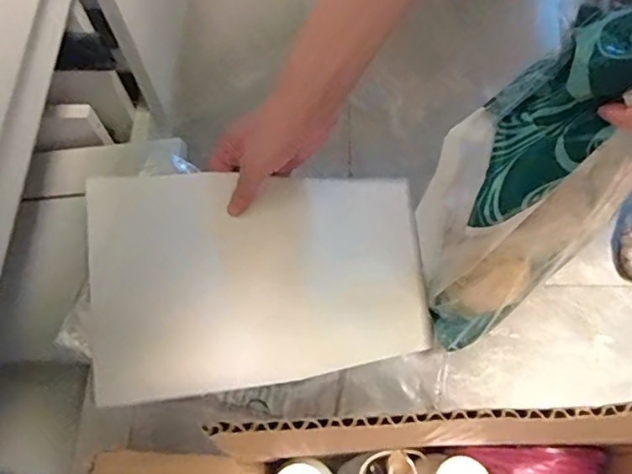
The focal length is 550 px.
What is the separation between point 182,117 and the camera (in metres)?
0.644

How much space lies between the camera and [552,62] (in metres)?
0.314

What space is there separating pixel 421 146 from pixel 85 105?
37.6cm

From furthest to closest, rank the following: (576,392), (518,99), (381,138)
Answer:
1. (381,138)
2. (576,392)
3. (518,99)

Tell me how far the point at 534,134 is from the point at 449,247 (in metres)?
0.120

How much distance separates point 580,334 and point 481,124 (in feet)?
1.085

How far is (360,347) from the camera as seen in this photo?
0.460m

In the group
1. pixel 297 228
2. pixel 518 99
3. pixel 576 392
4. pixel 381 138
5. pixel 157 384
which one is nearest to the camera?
pixel 518 99

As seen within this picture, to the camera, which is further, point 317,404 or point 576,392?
point 576,392

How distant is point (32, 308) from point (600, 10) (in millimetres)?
493

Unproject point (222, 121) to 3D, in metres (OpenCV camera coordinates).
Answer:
(-0.113, -0.139, 0.655)

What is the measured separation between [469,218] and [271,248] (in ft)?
0.580

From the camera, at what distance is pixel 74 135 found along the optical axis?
526 millimetres

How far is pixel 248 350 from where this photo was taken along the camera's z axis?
1.465 ft

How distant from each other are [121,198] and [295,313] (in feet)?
0.558

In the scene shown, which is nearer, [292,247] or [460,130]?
[460,130]

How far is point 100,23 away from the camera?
460 millimetres

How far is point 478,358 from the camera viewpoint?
55.2 cm

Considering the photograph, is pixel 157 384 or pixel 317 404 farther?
pixel 317 404

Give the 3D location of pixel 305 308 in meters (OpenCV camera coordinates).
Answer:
(-0.009, 0.060, 0.462)

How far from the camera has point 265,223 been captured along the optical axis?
0.460m

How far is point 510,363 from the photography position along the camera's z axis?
548mm

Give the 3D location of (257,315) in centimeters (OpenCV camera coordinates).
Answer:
(-4.9, 6.5, 45.4)
